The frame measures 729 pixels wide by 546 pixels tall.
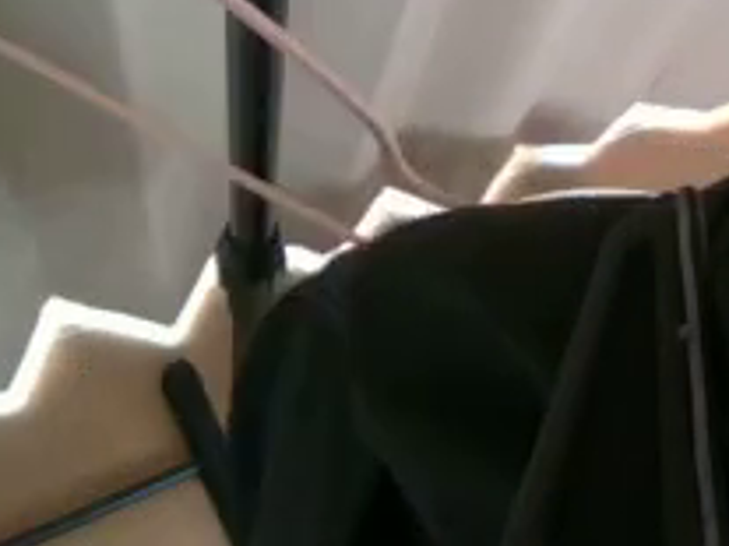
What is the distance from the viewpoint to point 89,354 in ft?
4.77

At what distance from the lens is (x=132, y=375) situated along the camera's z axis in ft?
4.75

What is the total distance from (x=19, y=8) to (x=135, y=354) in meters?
0.72

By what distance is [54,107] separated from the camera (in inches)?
35.99

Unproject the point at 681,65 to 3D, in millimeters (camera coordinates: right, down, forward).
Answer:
(404, -269, 1440)

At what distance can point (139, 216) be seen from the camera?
3.611ft

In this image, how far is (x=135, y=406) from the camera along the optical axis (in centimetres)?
143.2

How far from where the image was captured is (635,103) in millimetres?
1524

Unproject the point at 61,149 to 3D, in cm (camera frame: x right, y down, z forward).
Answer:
(-22.6, -9.7, 98.4)

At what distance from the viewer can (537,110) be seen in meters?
1.41

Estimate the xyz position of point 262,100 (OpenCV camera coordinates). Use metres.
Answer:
(-0.034, -0.063, 0.441)

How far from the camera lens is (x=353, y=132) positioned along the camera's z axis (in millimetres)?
1182

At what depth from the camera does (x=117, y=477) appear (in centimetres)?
139.4
